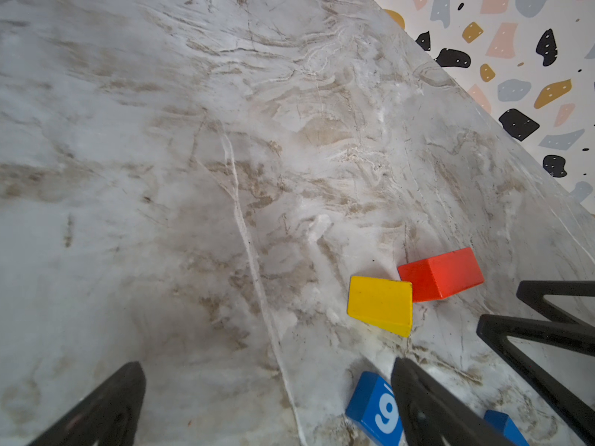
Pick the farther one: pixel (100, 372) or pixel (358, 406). pixel (358, 406)
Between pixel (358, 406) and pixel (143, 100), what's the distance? 23.9 centimetres
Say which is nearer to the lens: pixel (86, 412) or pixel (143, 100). pixel (86, 412)
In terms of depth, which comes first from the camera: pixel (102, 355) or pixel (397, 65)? pixel (102, 355)
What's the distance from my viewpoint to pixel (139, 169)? 15.2 centimetres
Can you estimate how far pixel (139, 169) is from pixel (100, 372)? 10.9 centimetres
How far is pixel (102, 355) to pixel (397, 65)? 41.2 centimetres
